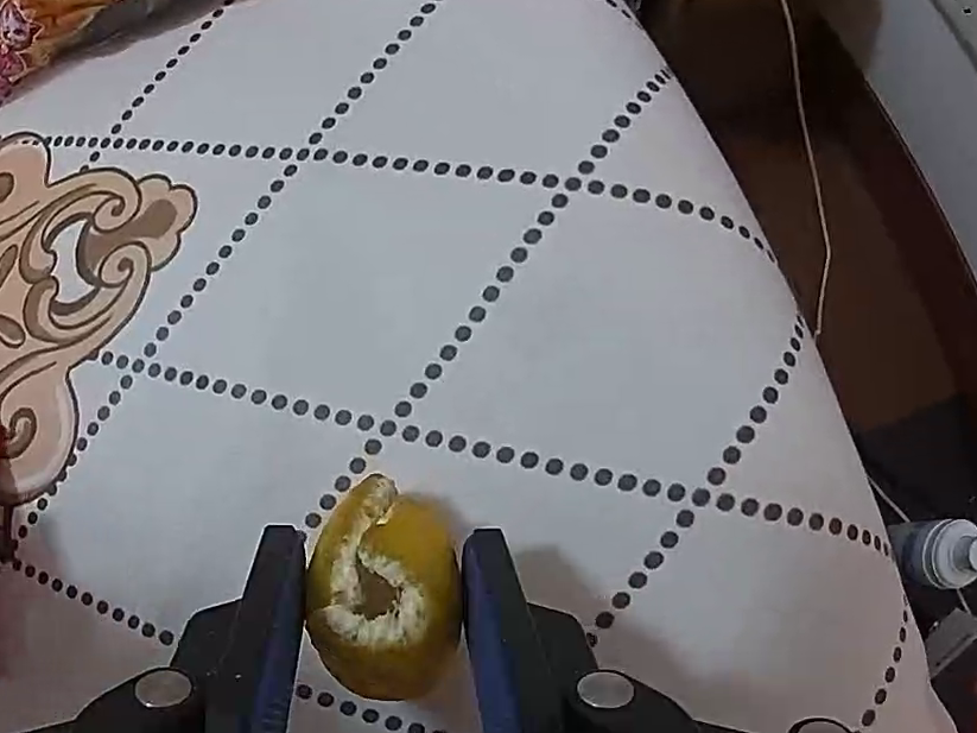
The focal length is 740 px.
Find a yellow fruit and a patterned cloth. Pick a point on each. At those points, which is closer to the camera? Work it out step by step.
Yellow fruit: at (384, 572), depth ≈ 11.0 cm
Patterned cloth: at (403, 207), depth ≈ 14.9 cm
Comparison: 11.0 < 14.9
Answer: yellow fruit
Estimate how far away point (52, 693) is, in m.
0.15
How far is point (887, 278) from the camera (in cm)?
50.4
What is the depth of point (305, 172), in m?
0.16
